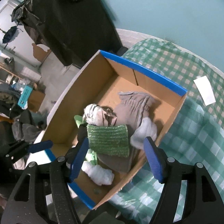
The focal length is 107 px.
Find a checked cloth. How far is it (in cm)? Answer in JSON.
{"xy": [197, 138], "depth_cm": 21.5}
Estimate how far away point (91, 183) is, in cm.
23.4
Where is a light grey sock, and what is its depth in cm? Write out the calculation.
Location: (145, 133)
Opposite edges: (136, 148), (153, 122)
Apparent span = √((153 − 136)² + (148 − 122)²) = 31 px
Physical span ≈ 6.2 cm
Depth = focal length × physical span ÷ apparent span = 107 × 6.2 ÷ 31 = 21.4 cm
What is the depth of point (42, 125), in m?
1.339
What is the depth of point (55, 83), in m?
1.528
